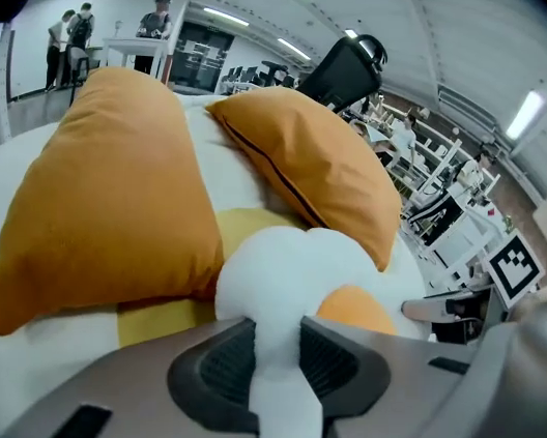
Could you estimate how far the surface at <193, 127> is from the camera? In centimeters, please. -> 30.8 centimeters
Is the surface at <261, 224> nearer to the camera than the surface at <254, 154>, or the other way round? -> the surface at <261, 224>
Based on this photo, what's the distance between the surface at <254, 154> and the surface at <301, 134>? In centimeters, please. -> 10.7 centimeters
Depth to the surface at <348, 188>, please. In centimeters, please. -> 26.5 centimeters
